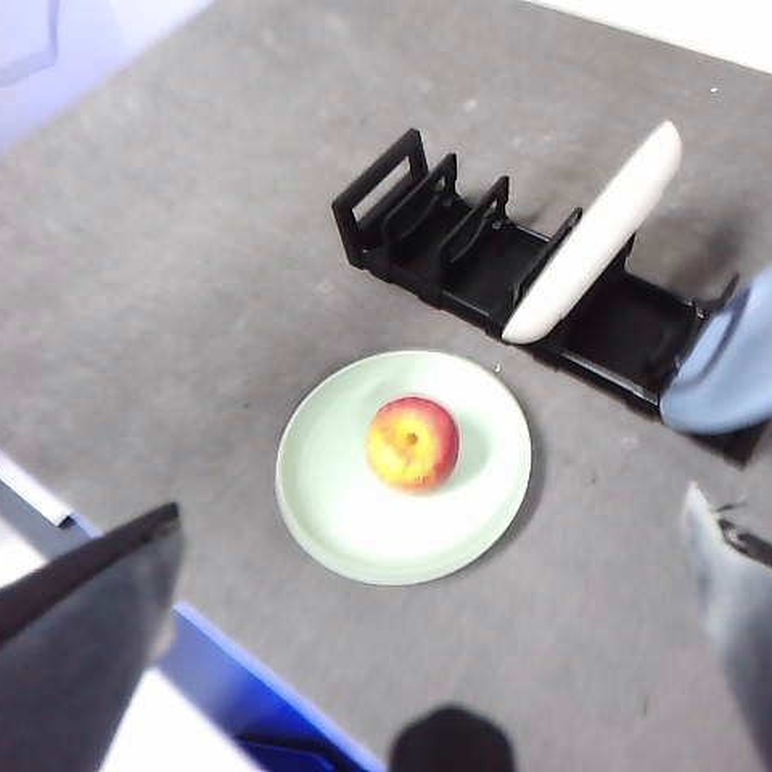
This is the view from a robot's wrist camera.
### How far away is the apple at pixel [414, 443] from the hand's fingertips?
0.39 m

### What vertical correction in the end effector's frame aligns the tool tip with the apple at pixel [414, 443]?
down 0.16 m

